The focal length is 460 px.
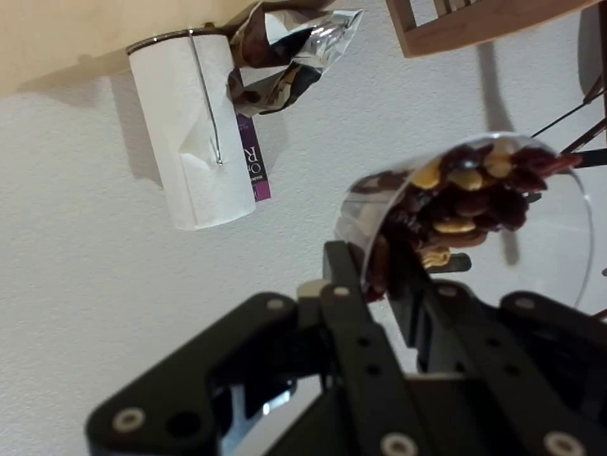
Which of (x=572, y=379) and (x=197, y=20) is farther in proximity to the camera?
(x=197, y=20)

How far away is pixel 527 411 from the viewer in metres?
0.077

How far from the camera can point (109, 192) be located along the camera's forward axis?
935 mm

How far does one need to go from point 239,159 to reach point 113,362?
54.1cm

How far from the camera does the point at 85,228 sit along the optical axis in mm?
929

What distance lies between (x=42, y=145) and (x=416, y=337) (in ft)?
3.109

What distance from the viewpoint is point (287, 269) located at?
1023 millimetres

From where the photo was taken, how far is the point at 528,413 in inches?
3.02

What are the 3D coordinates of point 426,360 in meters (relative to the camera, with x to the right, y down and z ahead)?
(0.034, 0.036, 0.129)

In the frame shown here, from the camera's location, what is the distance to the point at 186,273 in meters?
0.973

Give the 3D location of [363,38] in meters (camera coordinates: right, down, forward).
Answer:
(0.128, -0.405, 0.998)

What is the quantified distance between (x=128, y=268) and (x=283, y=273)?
0.327 m

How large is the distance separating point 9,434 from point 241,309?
110.1 centimetres

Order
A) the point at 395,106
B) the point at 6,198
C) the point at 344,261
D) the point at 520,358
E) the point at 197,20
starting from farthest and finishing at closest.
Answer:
the point at 395,106, the point at 6,198, the point at 197,20, the point at 344,261, the point at 520,358

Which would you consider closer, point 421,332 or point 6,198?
point 421,332

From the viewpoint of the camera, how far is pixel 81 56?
661mm

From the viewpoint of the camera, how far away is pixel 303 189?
1008 mm
